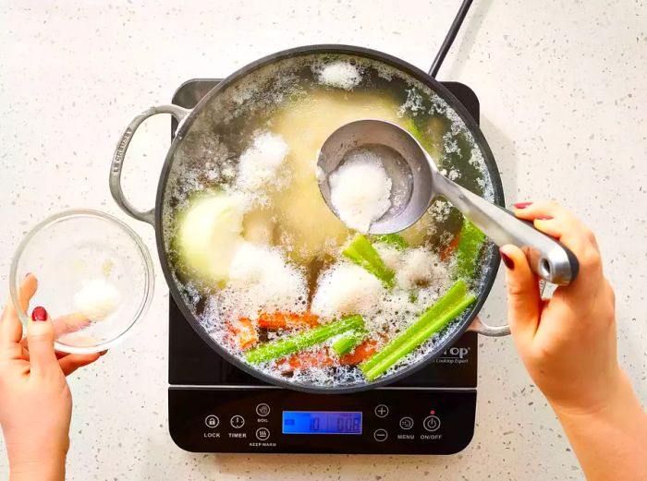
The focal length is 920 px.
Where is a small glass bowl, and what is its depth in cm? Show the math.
Position in the image: (85, 278)
Edge pixels: (44, 221), (126, 335)
Apparent size = √((126 − 44)² + (335 − 221)²) = 140 px
Real size ≈ 11.4 cm
Distance from the camera = focal length × real size ÷ apparent size = 920 × 11.4 ÷ 140 = 74.9 cm
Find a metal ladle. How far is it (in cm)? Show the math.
Position in the image: (433, 184)
Edge pixels: (328, 138), (576, 270)
Apparent size = √((576 − 328)² + (270 − 138)²) = 281 px
Real size ≈ 22.4 cm
Distance from the camera = focal length × real size ÷ apparent size = 920 × 22.4 ÷ 281 = 73.3 cm
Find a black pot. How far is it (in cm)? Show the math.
Position in the image: (185, 136)
Edge pixels: (121, 136), (495, 274)
Apparent size = √((495 − 121)² + (274 − 136)²) = 399 px
Real size ≈ 31.3 cm
Distance from the camera = focal length × real size ÷ apparent size = 920 × 31.3 ÷ 399 = 72.2 cm
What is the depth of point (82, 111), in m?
0.807
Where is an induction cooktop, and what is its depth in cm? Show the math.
Position in the image: (315, 416)
Edge pixels: (168, 366), (473, 416)
Apparent size = √((473 − 168)² + (416 − 366)²) = 309 px
Real size ≈ 26.2 cm
Distance from the camera = focal length × real size ÷ apparent size = 920 × 26.2 ÷ 309 = 78.0 cm
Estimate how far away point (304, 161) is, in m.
0.766
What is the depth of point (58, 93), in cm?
80.8
